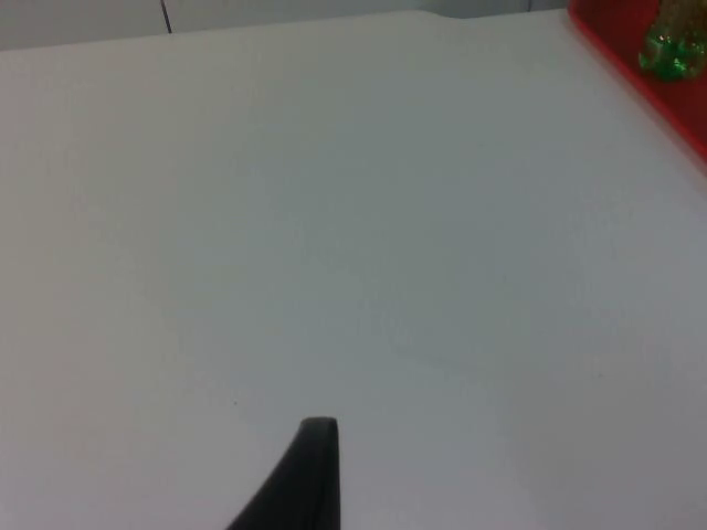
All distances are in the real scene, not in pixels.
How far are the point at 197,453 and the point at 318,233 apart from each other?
198mm

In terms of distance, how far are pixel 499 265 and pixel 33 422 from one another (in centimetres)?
33.9

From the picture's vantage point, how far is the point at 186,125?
0.63 meters

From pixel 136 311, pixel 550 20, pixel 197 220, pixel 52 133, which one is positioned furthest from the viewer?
pixel 550 20

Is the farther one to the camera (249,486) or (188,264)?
(188,264)

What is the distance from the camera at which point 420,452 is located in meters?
0.42

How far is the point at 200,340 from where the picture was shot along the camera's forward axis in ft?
1.56

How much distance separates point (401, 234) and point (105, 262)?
230mm

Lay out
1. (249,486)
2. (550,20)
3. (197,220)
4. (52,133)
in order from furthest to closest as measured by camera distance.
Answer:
(550,20) > (52,133) > (197,220) > (249,486)

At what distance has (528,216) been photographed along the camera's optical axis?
21.44 inches

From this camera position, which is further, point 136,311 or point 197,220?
point 197,220

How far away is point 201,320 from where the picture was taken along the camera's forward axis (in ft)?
1.59

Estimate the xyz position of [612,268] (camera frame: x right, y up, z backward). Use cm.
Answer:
(19.0, 0.6, -50.8)

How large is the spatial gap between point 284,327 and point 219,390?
6.4 cm

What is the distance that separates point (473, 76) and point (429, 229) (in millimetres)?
212

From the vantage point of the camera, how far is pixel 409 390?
446 mm

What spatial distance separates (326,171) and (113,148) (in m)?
0.20

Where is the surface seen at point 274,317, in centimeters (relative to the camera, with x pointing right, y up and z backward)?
(-6.0, -2.9, -48.6)

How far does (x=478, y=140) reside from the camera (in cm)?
60.7

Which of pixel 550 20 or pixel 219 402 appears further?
pixel 550 20

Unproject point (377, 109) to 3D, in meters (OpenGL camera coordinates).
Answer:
(0.018, 0.158, -0.639)

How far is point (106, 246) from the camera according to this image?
53.4 cm

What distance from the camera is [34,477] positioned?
413mm
